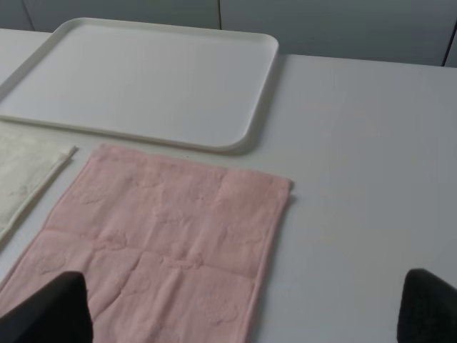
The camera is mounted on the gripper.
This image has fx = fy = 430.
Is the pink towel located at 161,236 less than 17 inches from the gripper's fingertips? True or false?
true
